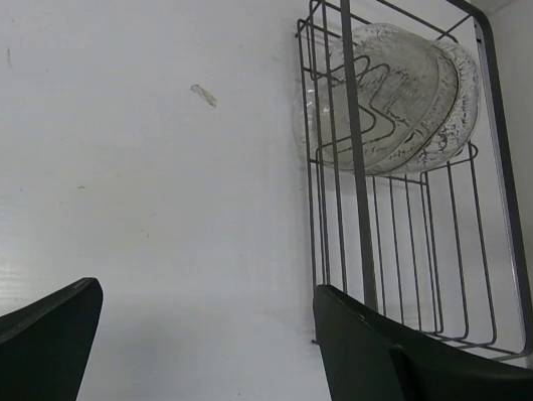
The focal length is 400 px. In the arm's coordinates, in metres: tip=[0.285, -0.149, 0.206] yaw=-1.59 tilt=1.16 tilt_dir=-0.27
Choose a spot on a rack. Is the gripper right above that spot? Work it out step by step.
Rack: pixel (416, 246)
Going straight down, the gripper lands at: (92, 310)
Error right in the picture ≈ 0.402 m
Error up in the picture ≈ 0.096 m
Picture right, in the arm's axes = (cos(yaw), sin(yaw)) = (cos(-1.59), sin(-1.59)) = (-0.019, -1.000)
Picture up, in the arm's axes = (-sin(yaw), cos(yaw)) = (1.000, -0.019)
Move = error right × picture right + error up × picture up = 0.402 × (-0.019, -1.000) + 0.096 × (1.000, -0.019) = (0.088, -0.404) m
Goal = tip + move = (0.285, -0.149) + (0.088, -0.404) = (0.373, -0.553) m
Length of the move = √(0.088² + (-0.404)²) = 0.413 m
Lined up (within 0.02 m)? 0.413 ≥ 0.02, so no
